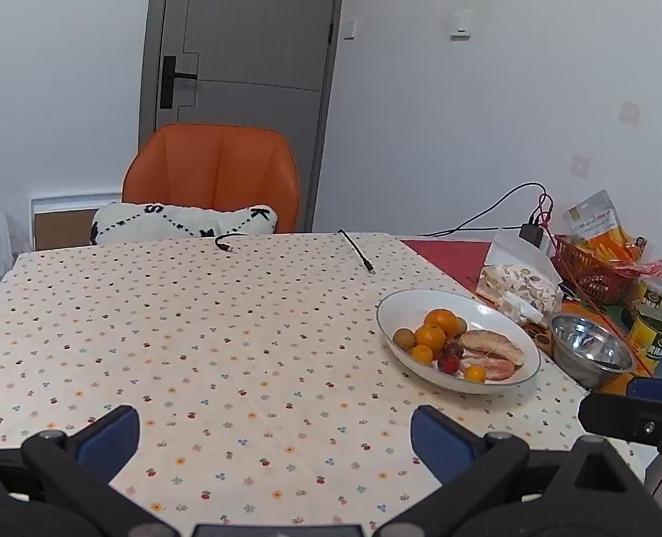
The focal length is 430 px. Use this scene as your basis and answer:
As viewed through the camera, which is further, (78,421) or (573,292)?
(573,292)

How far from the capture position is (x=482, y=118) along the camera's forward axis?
1233 mm

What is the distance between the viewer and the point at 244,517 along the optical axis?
0.852ft

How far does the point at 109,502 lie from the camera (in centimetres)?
6.0

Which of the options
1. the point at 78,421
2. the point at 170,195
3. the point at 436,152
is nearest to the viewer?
the point at 78,421

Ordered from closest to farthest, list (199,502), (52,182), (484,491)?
1. (484,491)
2. (199,502)
3. (52,182)

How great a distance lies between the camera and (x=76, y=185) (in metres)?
1.605

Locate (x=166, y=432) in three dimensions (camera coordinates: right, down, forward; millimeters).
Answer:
(-135, 135, 318)

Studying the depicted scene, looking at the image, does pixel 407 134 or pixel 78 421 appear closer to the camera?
pixel 78 421

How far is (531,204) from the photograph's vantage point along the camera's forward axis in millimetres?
1114

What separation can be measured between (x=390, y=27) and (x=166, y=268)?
4.804 feet

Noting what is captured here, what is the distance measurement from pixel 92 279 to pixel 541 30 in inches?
49.41

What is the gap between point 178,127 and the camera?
111.7cm

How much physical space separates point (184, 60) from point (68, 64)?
504mm

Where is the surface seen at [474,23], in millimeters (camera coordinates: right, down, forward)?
(488, -807, 1187)

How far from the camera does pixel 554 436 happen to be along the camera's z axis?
1.289 feet

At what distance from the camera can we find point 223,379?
0.397 meters

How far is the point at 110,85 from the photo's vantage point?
1517 mm

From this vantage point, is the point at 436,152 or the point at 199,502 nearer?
the point at 199,502

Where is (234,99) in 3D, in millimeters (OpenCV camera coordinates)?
(-415, -773, 1804)

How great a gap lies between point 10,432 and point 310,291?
0.423 meters

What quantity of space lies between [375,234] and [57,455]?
2.773 ft

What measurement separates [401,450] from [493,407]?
0.140m
